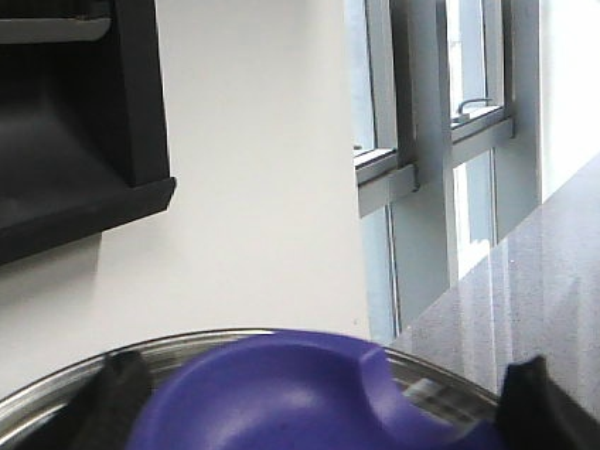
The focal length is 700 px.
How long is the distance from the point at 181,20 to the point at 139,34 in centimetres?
14.7

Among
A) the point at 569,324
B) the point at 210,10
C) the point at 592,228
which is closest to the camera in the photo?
the point at 210,10

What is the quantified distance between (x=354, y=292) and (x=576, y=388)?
0.285 metres

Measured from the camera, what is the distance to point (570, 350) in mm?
902

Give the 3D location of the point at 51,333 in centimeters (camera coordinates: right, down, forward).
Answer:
(-17.5, 7.6, 50.7)

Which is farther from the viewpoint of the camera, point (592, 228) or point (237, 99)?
point (592, 228)

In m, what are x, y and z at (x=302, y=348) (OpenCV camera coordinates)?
(0.000, 0.019, 0.109)

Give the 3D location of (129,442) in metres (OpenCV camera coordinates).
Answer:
(-0.023, 0.029, 0.095)

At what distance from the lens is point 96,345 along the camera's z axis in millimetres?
542

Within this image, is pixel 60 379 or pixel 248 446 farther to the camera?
pixel 60 379

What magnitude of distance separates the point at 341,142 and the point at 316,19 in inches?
5.83

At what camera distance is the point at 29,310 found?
49.0cm

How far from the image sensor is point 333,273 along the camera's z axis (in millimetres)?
839

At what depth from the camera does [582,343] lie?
3.021 feet

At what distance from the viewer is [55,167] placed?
44.7cm

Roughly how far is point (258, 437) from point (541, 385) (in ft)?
0.131

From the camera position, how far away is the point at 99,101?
46.0cm

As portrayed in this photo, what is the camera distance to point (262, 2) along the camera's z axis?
683mm

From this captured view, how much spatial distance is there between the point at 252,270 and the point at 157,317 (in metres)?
0.133

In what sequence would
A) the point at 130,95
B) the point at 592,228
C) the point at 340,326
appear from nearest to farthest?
the point at 130,95
the point at 340,326
the point at 592,228

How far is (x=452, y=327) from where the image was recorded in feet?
3.313

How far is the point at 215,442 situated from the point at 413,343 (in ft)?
2.945

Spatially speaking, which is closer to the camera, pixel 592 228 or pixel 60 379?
pixel 60 379
